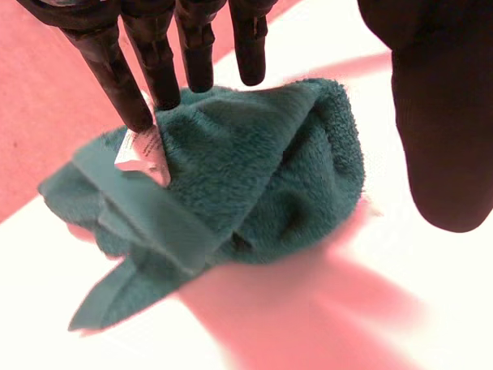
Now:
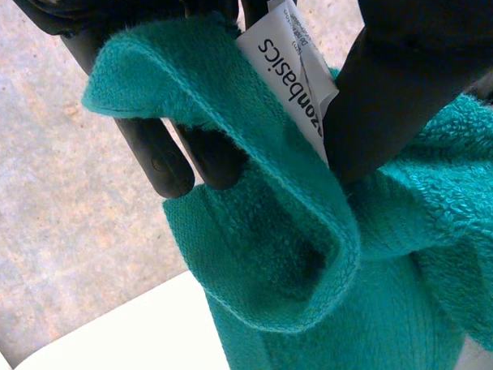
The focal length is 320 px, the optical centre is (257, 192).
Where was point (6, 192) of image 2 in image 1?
out of view
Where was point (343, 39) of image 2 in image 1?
out of view
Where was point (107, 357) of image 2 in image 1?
out of view
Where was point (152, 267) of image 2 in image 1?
[19, 179]
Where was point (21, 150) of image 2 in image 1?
out of view
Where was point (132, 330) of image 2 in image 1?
[9, 240]
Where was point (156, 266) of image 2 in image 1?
[24, 177]
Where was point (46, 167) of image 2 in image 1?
out of view
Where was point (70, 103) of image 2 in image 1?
out of view
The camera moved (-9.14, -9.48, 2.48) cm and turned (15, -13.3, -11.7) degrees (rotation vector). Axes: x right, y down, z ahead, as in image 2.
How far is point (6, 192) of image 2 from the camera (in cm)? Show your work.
Match in image 1: out of view, so can't triangulate
Depth ≈ 59.9 cm
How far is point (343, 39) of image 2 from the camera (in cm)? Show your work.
Match in image 1: out of view, so can't triangulate
Depth ≈ 81.3 cm
